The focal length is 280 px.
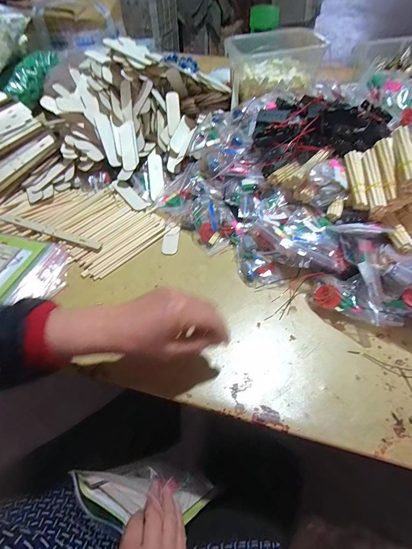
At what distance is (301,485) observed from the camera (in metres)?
0.508

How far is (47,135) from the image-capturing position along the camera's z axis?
0.572 m

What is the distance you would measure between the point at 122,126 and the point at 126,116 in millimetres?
25

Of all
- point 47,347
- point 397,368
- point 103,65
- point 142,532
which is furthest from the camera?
point 103,65

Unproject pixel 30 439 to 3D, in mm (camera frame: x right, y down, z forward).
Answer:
(-295, 277, 472)

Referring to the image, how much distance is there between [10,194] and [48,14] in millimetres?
640

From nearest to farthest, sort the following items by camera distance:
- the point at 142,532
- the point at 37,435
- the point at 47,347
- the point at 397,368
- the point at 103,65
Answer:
1. the point at 47,347
2. the point at 142,532
3. the point at 397,368
4. the point at 37,435
5. the point at 103,65

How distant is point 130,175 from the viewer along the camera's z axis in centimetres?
56.8

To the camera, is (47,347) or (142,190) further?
(142,190)

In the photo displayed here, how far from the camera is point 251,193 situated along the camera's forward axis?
49.0cm

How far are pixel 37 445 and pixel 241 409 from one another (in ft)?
1.281

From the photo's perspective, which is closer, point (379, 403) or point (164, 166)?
point (379, 403)

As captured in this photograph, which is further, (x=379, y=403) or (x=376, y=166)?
(x=376, y=166)

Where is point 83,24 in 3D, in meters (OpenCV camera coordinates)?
(-0.354, -0.719, 0.809)

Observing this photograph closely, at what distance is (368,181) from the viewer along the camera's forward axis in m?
0.394

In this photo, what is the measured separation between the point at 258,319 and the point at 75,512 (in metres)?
0.364

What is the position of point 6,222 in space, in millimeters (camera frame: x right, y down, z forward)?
(-351, -91, 493)

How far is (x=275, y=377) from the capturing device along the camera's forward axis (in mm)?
354

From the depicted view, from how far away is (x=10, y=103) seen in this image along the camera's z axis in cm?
57.0

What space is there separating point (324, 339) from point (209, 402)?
175 mm

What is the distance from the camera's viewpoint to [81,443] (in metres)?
0.527

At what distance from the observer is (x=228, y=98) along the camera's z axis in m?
0.675

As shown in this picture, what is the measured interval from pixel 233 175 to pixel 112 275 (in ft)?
0.902
